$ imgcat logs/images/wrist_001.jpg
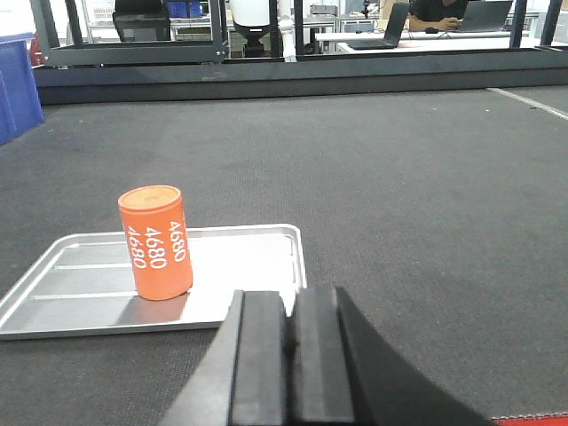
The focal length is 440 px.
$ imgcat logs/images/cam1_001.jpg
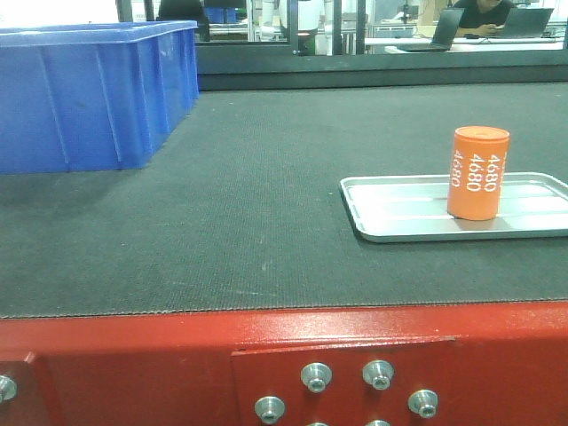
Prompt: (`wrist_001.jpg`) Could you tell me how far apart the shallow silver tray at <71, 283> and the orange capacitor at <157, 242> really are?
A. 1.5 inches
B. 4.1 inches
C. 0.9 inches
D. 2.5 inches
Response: B

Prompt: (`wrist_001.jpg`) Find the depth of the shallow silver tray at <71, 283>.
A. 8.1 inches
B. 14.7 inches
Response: B

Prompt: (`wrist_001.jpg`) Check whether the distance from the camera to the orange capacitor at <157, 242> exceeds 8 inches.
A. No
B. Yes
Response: B

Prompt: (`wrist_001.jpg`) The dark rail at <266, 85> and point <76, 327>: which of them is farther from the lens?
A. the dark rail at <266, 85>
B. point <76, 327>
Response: A

